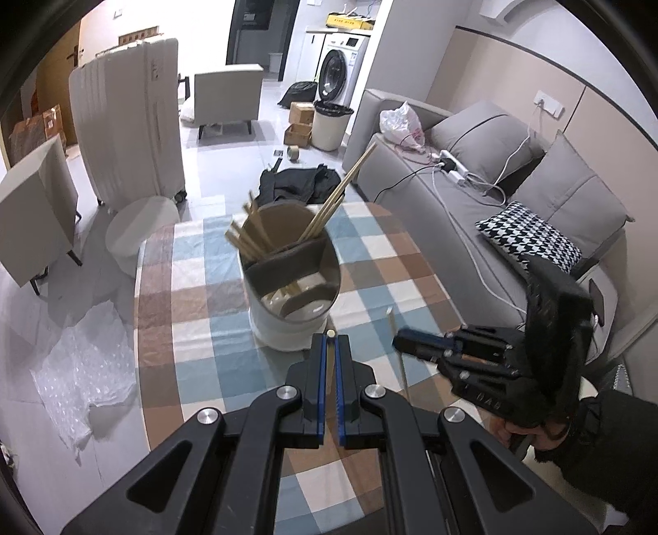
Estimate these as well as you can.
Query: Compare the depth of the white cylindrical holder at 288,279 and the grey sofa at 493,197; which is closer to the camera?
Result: the white cylindrical holder
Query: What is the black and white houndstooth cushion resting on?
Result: It is resting on the grey sofa, in front of a larger grey cushion.
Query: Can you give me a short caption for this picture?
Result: Gripper at work in a living room
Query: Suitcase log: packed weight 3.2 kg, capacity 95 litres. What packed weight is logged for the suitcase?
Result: The suitcase's packed weight is logged as 3.2 kg.
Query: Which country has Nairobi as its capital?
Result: Kenya
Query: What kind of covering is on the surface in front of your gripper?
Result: It is a checked cloth in blue, brown and white.
